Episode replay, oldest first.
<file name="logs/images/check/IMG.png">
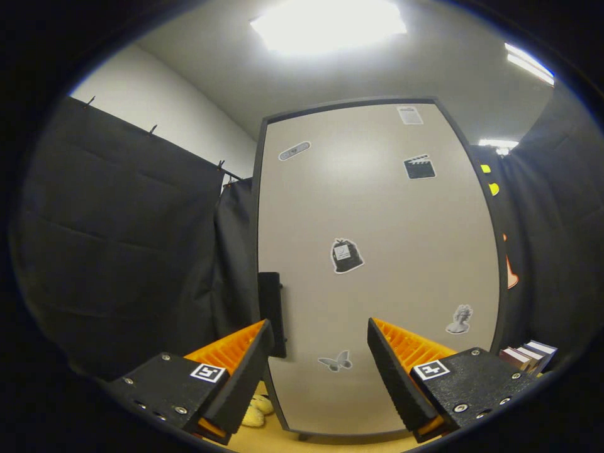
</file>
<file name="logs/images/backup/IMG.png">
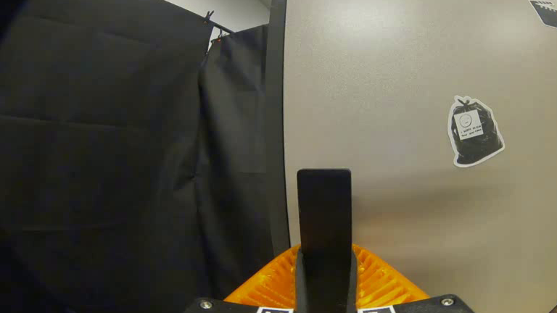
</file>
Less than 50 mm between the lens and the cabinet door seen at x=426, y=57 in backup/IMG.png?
no
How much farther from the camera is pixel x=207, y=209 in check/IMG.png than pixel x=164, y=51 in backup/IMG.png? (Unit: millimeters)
263 mm
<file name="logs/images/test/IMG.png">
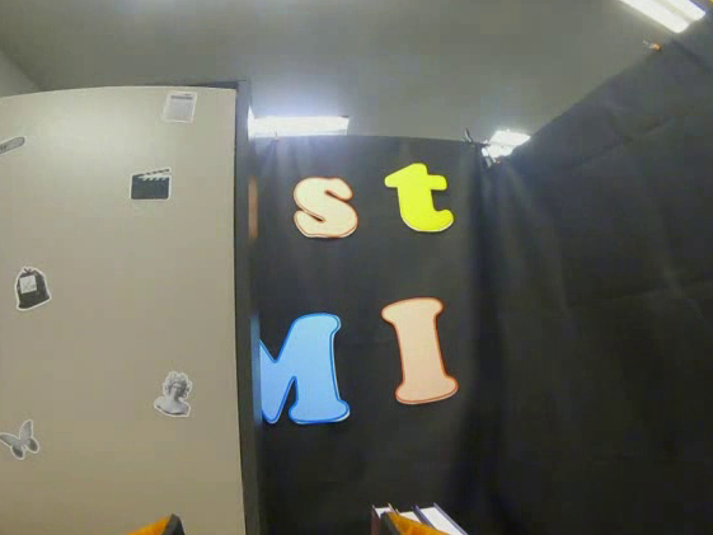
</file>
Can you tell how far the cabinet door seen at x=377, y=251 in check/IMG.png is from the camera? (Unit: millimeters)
about 228 mm
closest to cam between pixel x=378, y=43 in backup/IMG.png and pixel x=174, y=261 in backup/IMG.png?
pixel x=378, y=43 in backup/IMG.png
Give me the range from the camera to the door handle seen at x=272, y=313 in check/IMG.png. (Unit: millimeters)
about 231 mm
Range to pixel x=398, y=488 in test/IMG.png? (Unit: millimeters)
about 798 mm
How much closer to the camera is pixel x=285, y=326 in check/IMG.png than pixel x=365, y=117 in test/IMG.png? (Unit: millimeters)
2223 mm
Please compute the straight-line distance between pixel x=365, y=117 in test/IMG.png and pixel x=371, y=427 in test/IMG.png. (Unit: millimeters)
about 2215 mm
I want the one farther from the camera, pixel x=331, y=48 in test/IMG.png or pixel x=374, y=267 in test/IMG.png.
pixel x=331, y=48 in test/IMG.png
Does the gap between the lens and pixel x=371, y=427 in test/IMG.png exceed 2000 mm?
no
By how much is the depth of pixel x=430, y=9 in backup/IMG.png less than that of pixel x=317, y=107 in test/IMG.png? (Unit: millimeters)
2237 mm
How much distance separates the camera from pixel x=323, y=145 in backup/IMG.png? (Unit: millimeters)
about 146 mm
